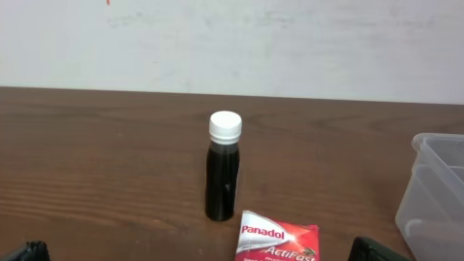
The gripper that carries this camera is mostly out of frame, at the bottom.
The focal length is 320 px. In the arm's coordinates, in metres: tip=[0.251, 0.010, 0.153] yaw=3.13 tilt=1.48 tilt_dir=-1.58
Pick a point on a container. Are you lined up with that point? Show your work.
Container: pixel (448, 210)
Where the gripper would land if it went straight down: below the image
Error right in the image ~ 0.209 m
Error up in the image ~ 0.123 m
Image right, in the arm's axes = (cos(yaw), sin(yaw)) = (cos(3.13), sin(3.13)) = (-1.000, 0.012)
Image up, in the arm's axes = (-sin(yaw), cos(yaw)) = (-0.012, -1.000)
Move = error right * image right + error up * image up = 0.209 * (-1.000, 0.012) + 0.123 * (-0.012, -1.000) = (-0.210, -0.120) m
New position = tip + move = (0.251, 0.010) + (-0.210, -0.120) = (0.041, -0.110) m
Distance to move = sqrt((-0.210)**2 + (-0.120)**2) = 0.242 m
Lined up (within 0.02 m)? 0.242 >= 0.02, so no
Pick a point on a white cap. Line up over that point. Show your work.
White cap: pixel (225, 121)
Where the gripper would land if it went straight down: below the image
Error right in the image ~ 0.031 m
Error up in the image ~ 0.191 m
Image right, in the arm's axes = (cos(yaw), sin(yaw)) = (cos(3.13), sin(3.13)) = (-1.000, 0.012)
Image up, in the arm's axes = (-sin(yaw), cos(yaw)) = (-0.012, -1.000)
Move = error right * image right + error up * image up = 0.031 * (-1.000, 0.012) + 0.191 * (-0.012, -1.000) = (-0.033, -0.191) m
New position = tip + move = (0.251, 0.010) + (-0.033, -0.191) = (0.218, -0.181) m
Distance to move = sqrt((-0.033)**2 + (-0.191)**2) = 0.194 m
Lined up to begin with (within 0.02 m)? 0.194 >= 0.02, so no
